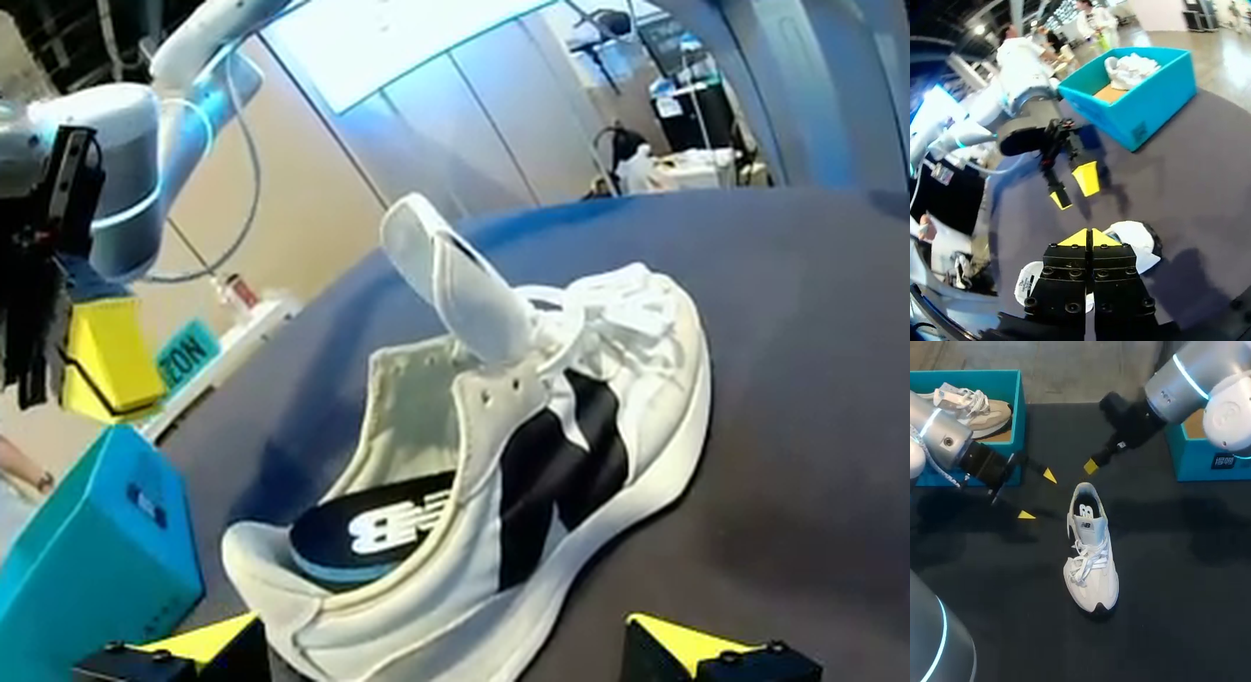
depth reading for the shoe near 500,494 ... 17.1 cm.
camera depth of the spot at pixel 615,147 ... 258.3 cm.
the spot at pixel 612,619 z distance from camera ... 18.0 cm.
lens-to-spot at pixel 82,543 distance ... 29.4 cm.
